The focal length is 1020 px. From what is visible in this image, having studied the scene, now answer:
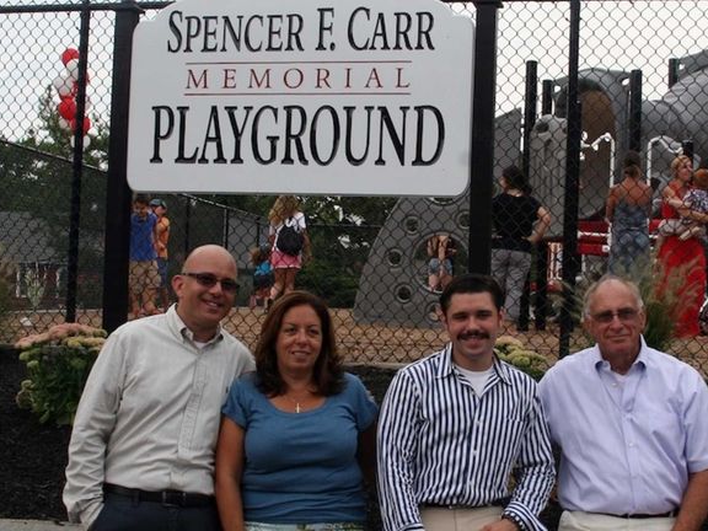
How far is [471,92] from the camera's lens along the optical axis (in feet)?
12.1

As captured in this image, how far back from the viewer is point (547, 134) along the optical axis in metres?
10.9

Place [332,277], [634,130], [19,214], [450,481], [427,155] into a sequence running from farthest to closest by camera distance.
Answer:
[332,277] > [19,214] > [634,130] > [427,155] > [450,481]

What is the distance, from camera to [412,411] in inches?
116

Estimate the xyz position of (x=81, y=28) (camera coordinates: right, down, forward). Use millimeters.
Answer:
(-1353, -1177, 5099)

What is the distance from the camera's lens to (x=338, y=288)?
15.7 m

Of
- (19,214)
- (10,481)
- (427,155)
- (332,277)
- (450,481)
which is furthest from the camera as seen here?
(332,277)

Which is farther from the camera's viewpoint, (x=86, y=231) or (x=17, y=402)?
(x=86, y=231)

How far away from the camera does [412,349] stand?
7508 mm

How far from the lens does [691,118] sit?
12247mm

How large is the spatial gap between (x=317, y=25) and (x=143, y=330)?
1.39 meters

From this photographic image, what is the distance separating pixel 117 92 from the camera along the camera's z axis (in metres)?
4.10

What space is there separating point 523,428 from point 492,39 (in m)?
1.51

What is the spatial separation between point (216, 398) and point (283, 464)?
315 mm

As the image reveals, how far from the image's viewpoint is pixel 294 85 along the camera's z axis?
12.6 ft

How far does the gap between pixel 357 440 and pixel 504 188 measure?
5.04 m

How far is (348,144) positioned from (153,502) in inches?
58.8

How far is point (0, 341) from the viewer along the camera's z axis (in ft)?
22.0

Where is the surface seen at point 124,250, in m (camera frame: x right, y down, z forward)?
(-0.95, -0.06, 4.27)

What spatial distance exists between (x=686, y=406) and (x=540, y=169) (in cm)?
855

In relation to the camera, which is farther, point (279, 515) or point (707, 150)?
point (707, 150)

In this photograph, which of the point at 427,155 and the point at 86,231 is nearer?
the point at 427,155

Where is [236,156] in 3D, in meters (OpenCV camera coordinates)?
(-0.45, -0.42, 3.90)
